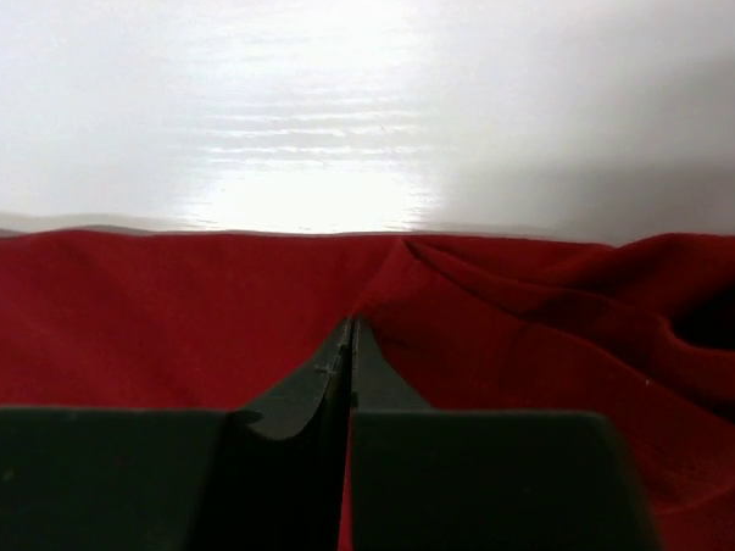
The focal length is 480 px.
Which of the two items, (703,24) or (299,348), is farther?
(299,348)

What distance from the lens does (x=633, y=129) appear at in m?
0.136

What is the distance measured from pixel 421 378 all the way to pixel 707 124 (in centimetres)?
11.2

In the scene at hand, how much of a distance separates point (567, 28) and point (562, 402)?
0.111 meters

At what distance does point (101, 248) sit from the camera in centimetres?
18.7

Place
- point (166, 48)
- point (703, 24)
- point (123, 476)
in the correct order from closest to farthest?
point (123, 476), point (703, 24), point (166, 48)

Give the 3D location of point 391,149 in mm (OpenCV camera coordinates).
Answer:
(8, -41, 155)

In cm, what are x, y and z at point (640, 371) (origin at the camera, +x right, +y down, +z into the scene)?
(7.9, 2.8, 13.7)

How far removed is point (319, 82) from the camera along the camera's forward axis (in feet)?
0.514

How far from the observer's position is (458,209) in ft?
0.503

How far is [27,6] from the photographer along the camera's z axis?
0.179m

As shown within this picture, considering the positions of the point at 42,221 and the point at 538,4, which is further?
the point at 42,221

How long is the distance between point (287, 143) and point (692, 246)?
12.7 centimetres

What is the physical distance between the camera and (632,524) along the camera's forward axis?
0.030m

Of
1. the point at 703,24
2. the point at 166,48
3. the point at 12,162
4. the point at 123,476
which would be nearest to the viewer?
the point at 123,476

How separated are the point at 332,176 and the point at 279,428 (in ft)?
0.357

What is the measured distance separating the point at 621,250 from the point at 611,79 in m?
0.050

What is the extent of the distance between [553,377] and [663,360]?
0.099ft

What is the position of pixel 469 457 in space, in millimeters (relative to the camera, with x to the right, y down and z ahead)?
(7, 12, 32)

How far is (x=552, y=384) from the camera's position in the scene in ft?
0.474

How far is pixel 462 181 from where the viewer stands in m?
0.152

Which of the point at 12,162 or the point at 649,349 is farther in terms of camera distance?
the point at 12,162

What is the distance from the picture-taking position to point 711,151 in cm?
13.2
